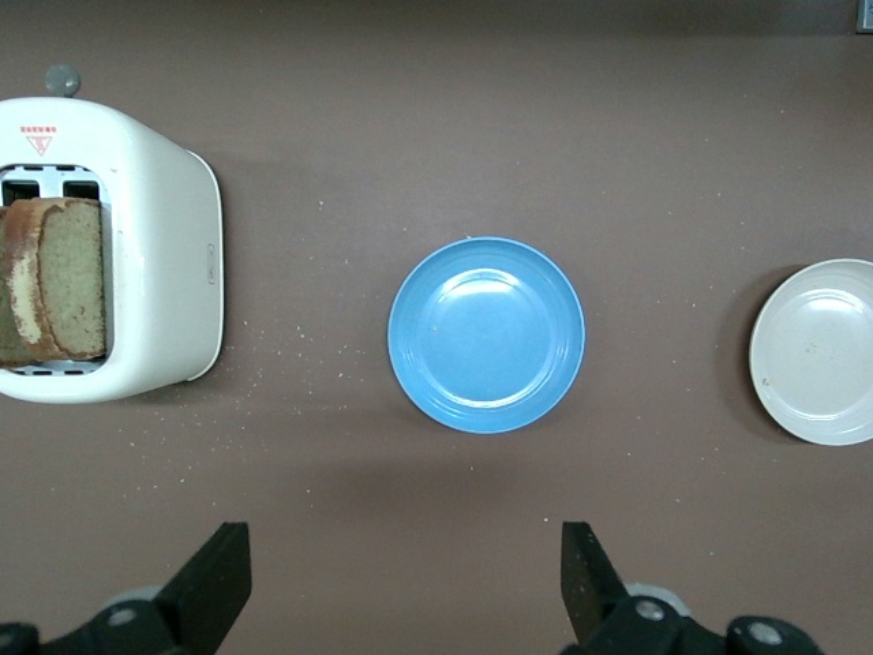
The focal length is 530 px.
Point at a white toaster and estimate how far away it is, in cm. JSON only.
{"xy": [156, 274], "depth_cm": 39.3}
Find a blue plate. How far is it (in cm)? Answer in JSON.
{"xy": [484, 336], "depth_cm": 54.9}
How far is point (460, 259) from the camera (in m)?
0.54
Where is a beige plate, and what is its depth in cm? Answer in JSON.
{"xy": [819, 352], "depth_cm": 56.7}
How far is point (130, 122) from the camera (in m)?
0.38
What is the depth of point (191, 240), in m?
0.45
